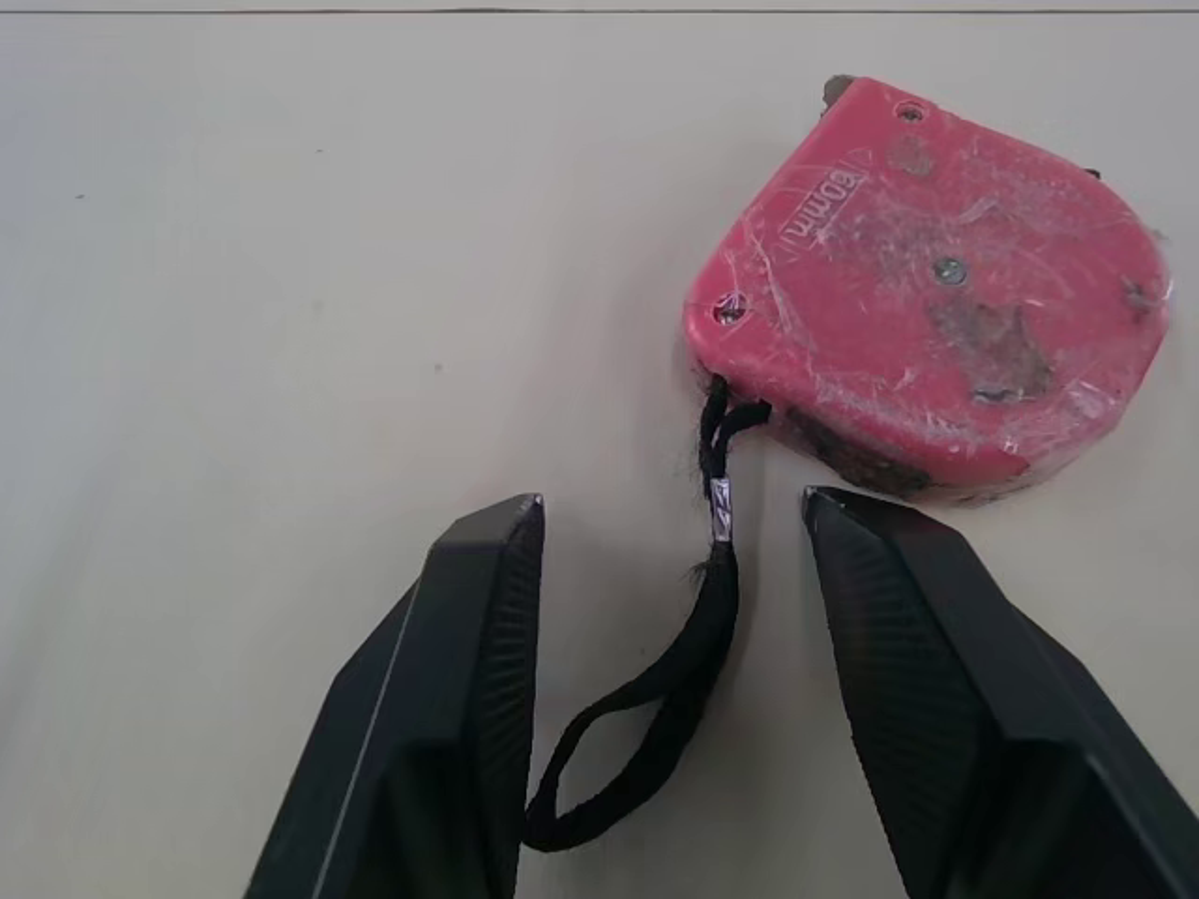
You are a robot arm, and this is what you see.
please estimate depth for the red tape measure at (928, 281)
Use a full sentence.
The camera is separated from the red tape measure at (928, 281) by 10.1 centimetres.

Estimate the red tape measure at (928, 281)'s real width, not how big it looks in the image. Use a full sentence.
A gripper closing on the red tape measure at (928, 281) needs an opening of about 5.6 centimetres.

